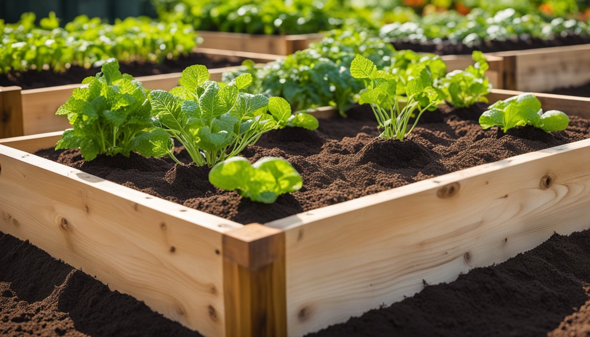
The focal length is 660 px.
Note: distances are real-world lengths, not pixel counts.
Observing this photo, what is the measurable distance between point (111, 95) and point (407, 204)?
1.13 meters

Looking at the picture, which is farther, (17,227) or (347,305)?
(17,227)

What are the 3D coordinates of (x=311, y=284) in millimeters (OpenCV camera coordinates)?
(45, 321, 1846)

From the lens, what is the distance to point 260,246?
166cm

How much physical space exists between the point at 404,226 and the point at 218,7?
525 centimetres

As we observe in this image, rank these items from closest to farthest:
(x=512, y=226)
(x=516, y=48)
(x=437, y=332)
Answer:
(x=437, y=332), (x=512, y=226), (x=516, y=48)

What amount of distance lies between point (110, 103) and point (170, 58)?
2.96m

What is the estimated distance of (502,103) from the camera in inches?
114

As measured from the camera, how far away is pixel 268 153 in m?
2.68

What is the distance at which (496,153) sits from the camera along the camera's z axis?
2.55 metres

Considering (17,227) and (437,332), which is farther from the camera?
(17,227)

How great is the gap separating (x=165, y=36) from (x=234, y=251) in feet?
11.9

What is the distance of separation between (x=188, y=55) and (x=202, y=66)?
119 inches

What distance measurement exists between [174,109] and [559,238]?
153 cm

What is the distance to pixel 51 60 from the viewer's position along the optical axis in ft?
14.2

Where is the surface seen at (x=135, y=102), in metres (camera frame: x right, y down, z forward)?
(-0.57, -0.24, 2.40)

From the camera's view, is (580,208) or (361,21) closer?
(580,208)

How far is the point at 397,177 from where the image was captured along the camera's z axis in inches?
90.4

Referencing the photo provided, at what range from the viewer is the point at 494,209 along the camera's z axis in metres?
2.29

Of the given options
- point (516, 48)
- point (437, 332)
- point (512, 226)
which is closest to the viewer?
point (437, 332)

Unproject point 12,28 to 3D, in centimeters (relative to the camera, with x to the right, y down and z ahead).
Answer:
(-213, -105, 500)

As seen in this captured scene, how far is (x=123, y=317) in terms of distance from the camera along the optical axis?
2.03 meters

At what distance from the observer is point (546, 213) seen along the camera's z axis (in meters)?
2.52
